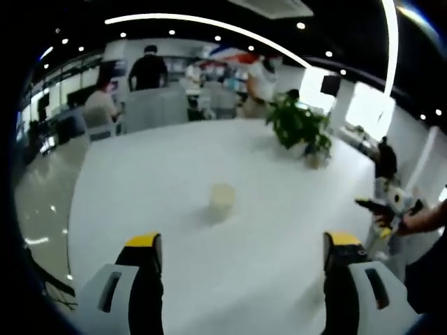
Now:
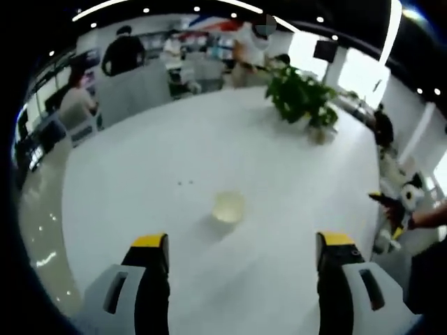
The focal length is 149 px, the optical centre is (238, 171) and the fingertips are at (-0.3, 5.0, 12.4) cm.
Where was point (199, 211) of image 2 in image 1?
[196, 207]
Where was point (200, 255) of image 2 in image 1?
[193, 239]
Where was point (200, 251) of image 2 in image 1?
[193, 236]
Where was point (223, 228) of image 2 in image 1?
[216, 221]
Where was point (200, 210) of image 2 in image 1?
[197, 207]
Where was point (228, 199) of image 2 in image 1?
[221, 193]
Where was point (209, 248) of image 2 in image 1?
[202, 234]
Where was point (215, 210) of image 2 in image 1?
[210, 204]
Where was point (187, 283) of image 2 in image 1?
[180, 267]
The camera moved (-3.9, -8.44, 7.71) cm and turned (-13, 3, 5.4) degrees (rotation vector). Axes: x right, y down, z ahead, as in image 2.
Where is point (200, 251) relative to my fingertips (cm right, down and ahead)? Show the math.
Same point in image 1: (193, 236)
Lens distortion: too large to triangulate
Depth ≈ 28.1 cm
Right of the camera ≈ -8.4 cm
Down from the camera ≈ 17.2 cm
Offset = (right, down, depth) - fingertips = (-8.4, 17.2, 28.1) - (-0.3, 5.0, 12.4) = (-8.1, 12.2, 15.7) cm
If I closed now, would that point be between the fingertips? no
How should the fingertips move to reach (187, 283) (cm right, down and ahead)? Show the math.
Same point in image 1: (180, 267)
Lens distortion: too large to triangulate
Depth ≈ 22.7 cm
Right of the camera ≈ -10.5 cm
Down from the camera ≈ 22.9 cm
Offset = (right, down, depth) - fingertips = (-10.5, 22.9, 22.7) - (-0.3, 5.0, 12.4) = (-10.2, 17.9, 10.3) cm
If I closed now, would that point be between the fingertips? no
